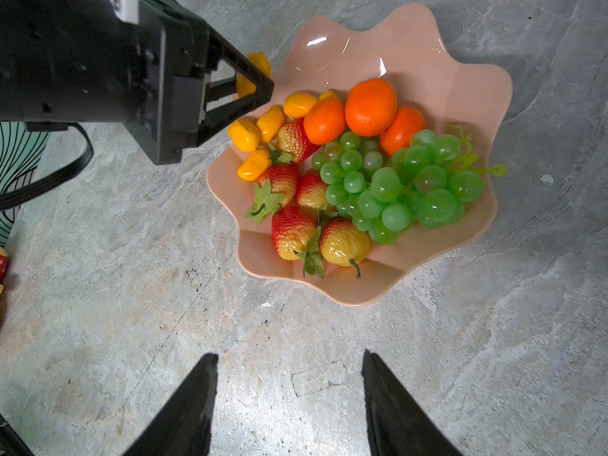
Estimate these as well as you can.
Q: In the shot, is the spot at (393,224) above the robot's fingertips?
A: yes
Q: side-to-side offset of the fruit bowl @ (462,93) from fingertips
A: right: 14.1 cm
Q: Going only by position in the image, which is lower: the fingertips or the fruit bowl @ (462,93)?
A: the fingertips
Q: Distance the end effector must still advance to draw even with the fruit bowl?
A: 16.9 cm
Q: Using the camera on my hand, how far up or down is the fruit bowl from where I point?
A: up: 7.5 cm
